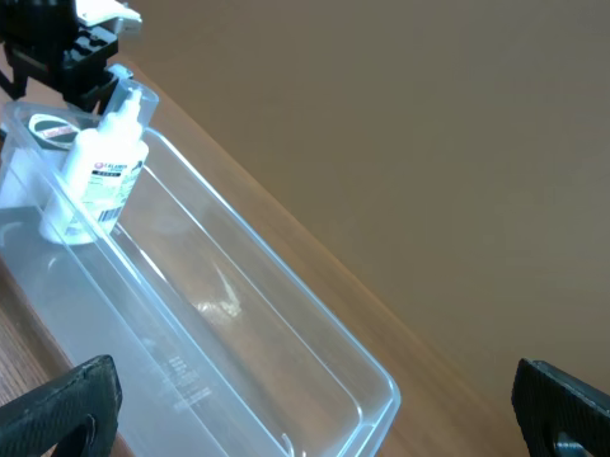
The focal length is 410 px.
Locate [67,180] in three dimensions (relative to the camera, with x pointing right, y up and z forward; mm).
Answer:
(-172, 35, 309)

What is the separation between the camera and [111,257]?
0.775 feet

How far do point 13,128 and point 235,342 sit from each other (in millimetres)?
233

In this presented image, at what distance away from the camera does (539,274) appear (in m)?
0.530

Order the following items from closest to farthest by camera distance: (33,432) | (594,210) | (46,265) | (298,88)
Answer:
(33,432), (46,265), (594,210), (298,88)

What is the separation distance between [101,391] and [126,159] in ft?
0.880

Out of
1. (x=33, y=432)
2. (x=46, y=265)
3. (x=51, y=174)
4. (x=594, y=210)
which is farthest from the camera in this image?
(x=594, y=210)

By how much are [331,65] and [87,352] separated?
1.693 feet

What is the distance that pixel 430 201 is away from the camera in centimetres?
58.5

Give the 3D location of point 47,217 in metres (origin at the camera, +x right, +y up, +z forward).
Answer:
(-0.164, 0.007, 0.272)

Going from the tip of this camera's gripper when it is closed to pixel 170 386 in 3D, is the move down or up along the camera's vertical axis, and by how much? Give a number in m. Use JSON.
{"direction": "down", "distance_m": 0.057}

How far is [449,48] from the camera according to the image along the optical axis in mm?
536

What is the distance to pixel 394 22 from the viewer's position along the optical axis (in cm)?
56.7

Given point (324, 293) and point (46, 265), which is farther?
point (324, 293)

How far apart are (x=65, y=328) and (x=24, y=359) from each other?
3.0 centimetres

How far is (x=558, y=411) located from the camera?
0.078m

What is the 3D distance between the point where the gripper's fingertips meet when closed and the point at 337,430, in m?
0.306

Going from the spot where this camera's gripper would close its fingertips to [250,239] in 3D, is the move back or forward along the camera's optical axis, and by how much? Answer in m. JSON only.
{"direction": "forward", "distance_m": 0.246}

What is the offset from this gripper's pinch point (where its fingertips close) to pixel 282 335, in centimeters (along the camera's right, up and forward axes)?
(-2.3, -5.6, 25.4)

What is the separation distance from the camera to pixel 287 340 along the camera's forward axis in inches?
13.87

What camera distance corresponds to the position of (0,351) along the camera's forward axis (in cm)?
25.5

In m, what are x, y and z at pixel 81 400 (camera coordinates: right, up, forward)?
(-0.043, -0.033, 0.082)

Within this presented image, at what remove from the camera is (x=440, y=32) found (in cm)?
53.8

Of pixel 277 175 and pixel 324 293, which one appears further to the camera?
pixel 277 175

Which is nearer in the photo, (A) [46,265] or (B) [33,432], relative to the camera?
(B) [33,432]

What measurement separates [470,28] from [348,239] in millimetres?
340

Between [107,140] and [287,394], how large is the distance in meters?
0.254
